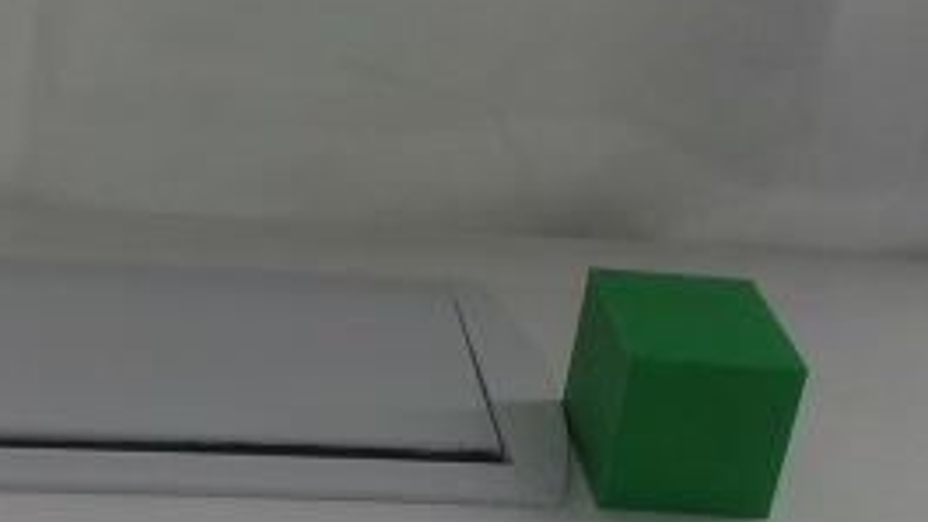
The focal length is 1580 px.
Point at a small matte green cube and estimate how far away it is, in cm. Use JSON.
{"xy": [688, 373], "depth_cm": 42.2}
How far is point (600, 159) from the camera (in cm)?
59.2
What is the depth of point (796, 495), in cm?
45.2
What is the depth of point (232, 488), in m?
0.423
